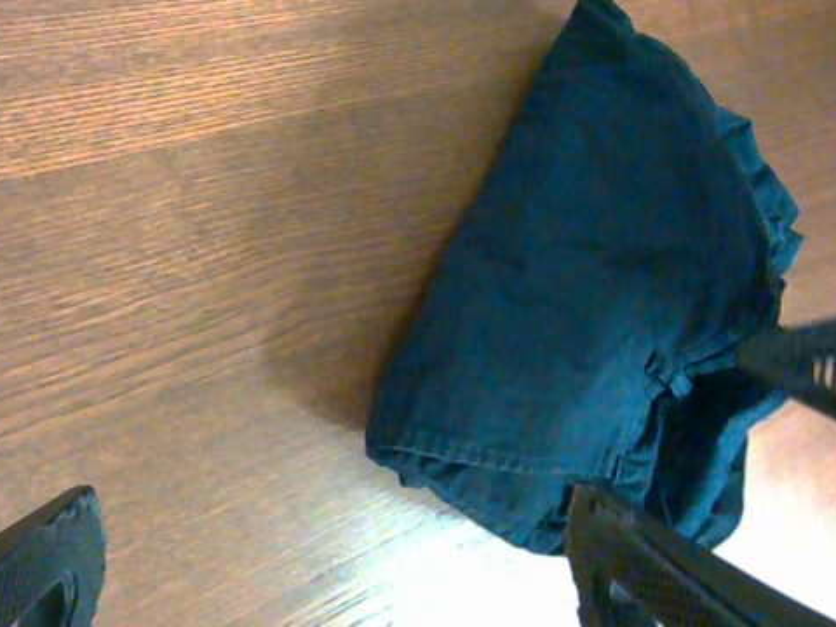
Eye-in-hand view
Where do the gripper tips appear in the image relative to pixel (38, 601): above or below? above
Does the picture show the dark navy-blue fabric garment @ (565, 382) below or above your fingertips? above
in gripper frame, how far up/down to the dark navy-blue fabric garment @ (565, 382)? down by 0.073 meters
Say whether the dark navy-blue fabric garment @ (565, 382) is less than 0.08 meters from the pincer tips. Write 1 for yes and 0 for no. 0
